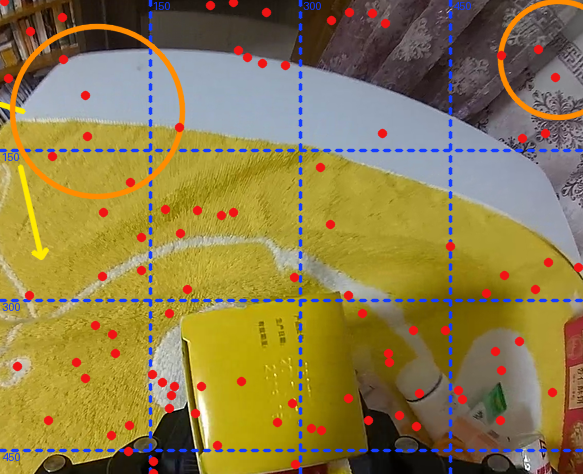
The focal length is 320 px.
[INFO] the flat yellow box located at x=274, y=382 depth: 7 centimetres
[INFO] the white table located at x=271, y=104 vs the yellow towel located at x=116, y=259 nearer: the yellow towel
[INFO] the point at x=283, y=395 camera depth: 7 centimetres
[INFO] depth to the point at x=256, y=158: 24 centimetres
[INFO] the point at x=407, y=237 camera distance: 24 centimetres
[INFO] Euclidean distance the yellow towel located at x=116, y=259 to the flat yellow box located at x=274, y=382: 15 centimetres
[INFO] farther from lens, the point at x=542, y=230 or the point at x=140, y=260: the point at x=542, y=230
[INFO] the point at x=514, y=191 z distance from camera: 36 centimetres
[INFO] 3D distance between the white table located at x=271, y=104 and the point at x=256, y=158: 9 centimetres
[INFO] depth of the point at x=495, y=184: 34 centimetres
